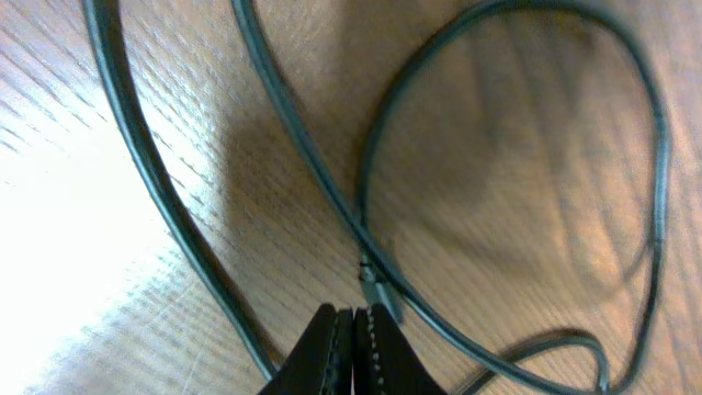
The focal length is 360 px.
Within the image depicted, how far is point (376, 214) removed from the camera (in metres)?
0.116

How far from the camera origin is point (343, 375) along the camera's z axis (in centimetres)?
7.3

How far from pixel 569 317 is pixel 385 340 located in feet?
0.422

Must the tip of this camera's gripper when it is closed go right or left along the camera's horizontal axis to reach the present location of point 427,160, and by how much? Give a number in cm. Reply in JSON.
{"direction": "right", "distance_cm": 2.5}

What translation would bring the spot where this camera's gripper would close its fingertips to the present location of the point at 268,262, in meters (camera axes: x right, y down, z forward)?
(-0.026, -0.013, 0.016)

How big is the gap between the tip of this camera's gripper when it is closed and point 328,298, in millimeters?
28

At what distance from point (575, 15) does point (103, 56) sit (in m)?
0.135

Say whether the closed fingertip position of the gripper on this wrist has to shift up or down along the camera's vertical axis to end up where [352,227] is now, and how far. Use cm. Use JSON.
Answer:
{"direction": "up", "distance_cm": 2.4}

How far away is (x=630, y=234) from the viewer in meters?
0.152

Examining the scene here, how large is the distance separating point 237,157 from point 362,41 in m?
0.047

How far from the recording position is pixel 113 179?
92 millimetres

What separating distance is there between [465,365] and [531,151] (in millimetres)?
93

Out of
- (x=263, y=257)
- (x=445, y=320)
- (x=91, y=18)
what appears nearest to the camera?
(x=91, y=18)

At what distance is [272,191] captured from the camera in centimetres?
10.4

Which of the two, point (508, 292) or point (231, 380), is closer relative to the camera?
point (231, 380)

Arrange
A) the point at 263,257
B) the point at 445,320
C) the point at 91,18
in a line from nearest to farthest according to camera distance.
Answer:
the point at 91,18, the point at 263,257, the point at 445,320

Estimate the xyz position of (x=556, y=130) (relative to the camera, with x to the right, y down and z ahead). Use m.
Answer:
(0.071, -0.024, 0.124)

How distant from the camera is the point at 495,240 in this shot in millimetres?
133

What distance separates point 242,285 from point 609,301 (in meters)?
0.162

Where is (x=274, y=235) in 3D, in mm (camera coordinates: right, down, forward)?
(-24, 11, 109)

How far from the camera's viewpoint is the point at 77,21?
8.0cm

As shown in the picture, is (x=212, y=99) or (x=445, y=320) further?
(x=445, y=320)

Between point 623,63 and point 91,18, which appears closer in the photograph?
point 91,18

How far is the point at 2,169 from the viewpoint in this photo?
8.5 centimetres

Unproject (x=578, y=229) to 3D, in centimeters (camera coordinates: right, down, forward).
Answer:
(9.1, 1.3, 14.3)

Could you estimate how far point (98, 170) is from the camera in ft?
0.297

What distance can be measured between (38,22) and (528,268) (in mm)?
167
